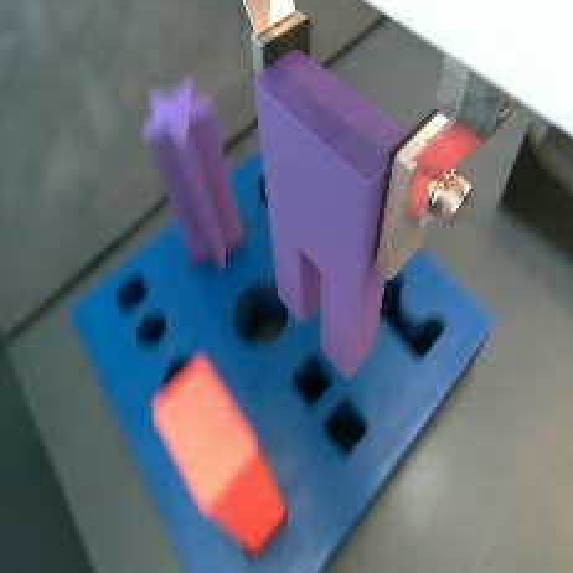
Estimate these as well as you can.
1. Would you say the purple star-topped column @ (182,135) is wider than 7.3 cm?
Nope
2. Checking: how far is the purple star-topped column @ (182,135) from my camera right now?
9.0 in
